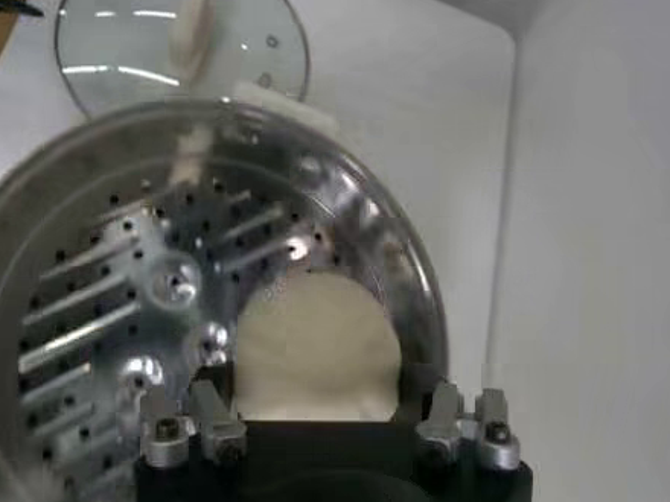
farther one between the point at (533, 464) and the point at (341, 181):
the point at (533, 464)
the bun seen at (312, 350) depth value:
9 inches
range to the point at (620, 484):
15 inches
the point at (331, 432) camera distance:
6 inches
distance from the point at (533, 464) to the bun seen at (312, 350):
14 inches
